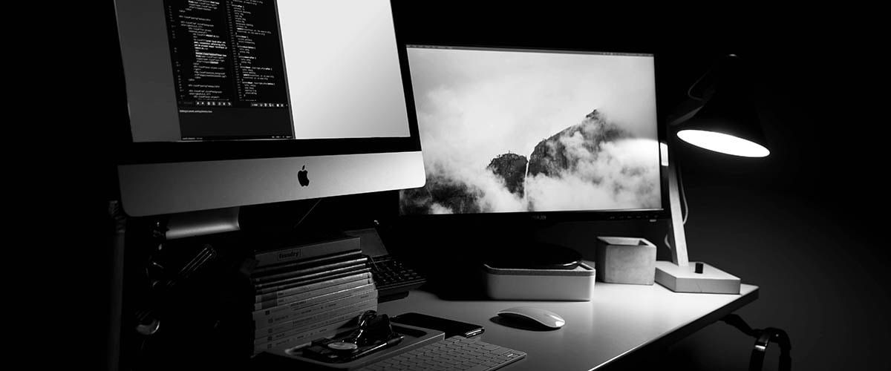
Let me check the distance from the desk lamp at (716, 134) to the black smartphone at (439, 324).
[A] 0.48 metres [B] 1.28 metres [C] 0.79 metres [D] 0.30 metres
C

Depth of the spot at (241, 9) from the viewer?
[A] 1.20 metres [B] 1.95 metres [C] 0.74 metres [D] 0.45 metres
A

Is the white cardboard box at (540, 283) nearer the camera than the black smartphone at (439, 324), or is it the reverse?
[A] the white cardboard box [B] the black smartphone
B

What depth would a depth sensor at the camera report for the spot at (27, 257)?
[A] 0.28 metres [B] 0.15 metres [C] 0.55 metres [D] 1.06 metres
D

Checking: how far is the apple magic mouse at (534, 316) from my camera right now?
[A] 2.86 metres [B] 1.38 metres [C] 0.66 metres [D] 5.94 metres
B

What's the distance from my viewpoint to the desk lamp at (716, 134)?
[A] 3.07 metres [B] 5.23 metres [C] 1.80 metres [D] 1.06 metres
C

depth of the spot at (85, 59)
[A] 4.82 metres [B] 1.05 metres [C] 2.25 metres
B

